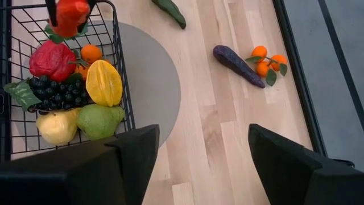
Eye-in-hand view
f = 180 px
the purple eggplant near 239,65 len: 169 mm
the purple eggplant near 239,65_width: 36 mm
the purple eggplant near 239,65 / the grey round mat near 153,85 distance: 224 mm
